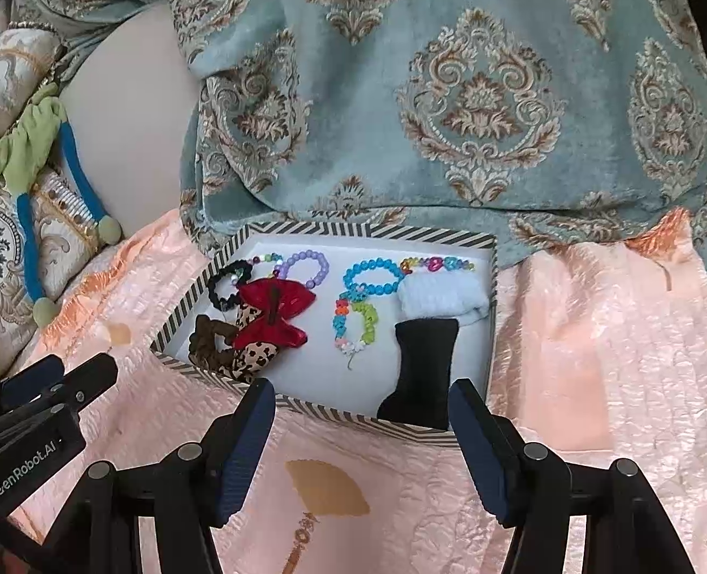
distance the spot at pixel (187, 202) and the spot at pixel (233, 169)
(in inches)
3.8 inches
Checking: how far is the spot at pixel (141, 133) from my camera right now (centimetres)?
52.7 centimetres
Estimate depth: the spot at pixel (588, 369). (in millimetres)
240 millimetres
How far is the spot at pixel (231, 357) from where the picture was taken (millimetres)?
298 millimetres
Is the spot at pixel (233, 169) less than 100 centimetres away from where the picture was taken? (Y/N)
Y
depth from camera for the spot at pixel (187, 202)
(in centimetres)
48.4 centimetres
